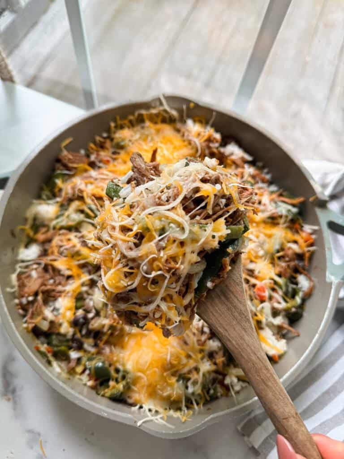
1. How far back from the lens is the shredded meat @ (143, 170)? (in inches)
15.3
